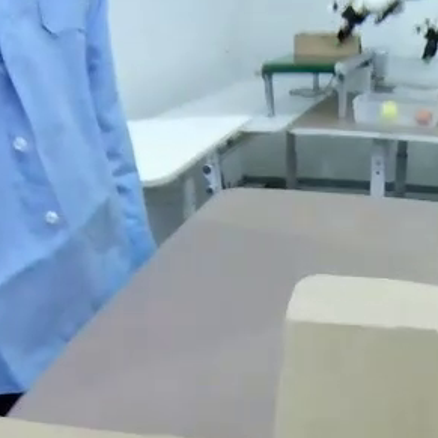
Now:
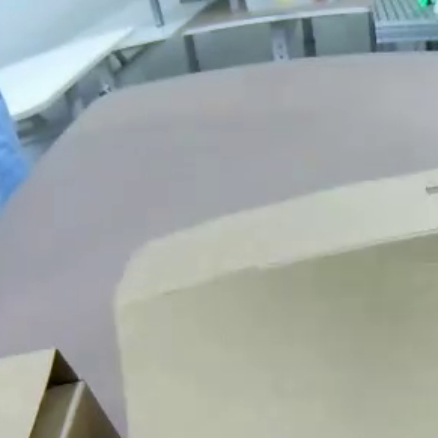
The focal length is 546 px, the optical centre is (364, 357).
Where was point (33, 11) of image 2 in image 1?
[149, 66]
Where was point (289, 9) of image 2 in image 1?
[393, 128]
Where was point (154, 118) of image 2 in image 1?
[273, 227]
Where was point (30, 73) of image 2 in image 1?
[150, 138]
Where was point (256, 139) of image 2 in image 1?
[363, 272]
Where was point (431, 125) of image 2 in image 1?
out of view
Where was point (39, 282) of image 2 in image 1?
[170, 358]
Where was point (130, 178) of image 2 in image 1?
[252, 283]
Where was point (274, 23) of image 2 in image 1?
[377, 140]
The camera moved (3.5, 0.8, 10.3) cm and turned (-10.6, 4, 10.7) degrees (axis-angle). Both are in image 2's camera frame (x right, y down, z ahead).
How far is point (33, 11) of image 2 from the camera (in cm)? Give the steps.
Same point in image 1: (149, 66)
Lens distortion: too large to triangulate
Estimated depth ≈ 182.4 cm
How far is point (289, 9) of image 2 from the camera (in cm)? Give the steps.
Same point in image 1: (393, 128)
Lens distortion: too large to triangulate
Estimated depth ≈ 131.4 cm
